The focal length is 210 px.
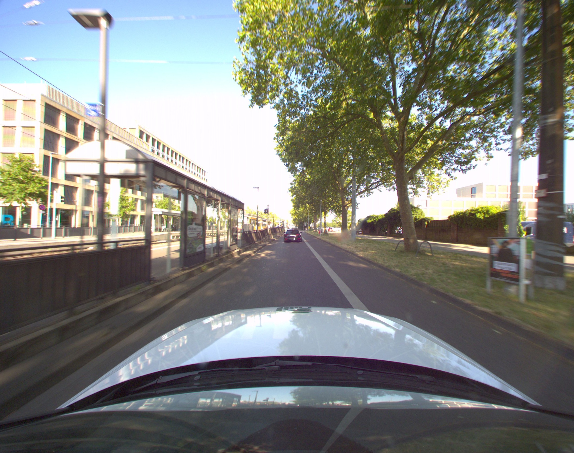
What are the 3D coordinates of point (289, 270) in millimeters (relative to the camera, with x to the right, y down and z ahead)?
(-36, 1526, 7316)

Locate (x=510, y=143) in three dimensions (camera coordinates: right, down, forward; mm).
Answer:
(4551, -1679, 4461)

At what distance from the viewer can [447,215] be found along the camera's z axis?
20.8 metres

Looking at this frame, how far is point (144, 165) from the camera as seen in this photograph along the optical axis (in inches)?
176

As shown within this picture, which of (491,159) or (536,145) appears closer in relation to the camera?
(536,145)

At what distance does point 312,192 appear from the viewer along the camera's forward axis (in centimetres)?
3478

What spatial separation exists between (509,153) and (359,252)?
7708 millimetres

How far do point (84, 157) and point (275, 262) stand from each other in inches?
263

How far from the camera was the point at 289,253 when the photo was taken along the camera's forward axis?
12027mm

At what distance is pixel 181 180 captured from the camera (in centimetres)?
570

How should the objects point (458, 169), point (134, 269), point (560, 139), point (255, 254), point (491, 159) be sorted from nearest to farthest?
point (134, 269) → point (560, 139) → point (255, 254) → point (491, 159) → point (458, 169)

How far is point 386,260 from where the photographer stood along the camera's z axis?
8.62 metres

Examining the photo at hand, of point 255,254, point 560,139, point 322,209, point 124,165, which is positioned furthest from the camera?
point 322,209

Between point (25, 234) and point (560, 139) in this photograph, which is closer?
point (560, 139)

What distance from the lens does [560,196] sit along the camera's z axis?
5377mm

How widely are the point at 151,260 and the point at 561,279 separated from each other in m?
10.7

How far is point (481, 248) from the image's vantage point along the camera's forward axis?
1439 cm

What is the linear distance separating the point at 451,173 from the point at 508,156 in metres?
15.7

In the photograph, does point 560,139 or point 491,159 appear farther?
point 491,159

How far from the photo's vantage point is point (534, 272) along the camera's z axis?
5.50 m

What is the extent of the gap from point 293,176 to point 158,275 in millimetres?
9045

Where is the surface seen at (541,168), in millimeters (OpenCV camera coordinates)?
(6336, -1427, 5429)

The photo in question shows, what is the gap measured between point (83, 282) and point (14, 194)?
32.2 metres
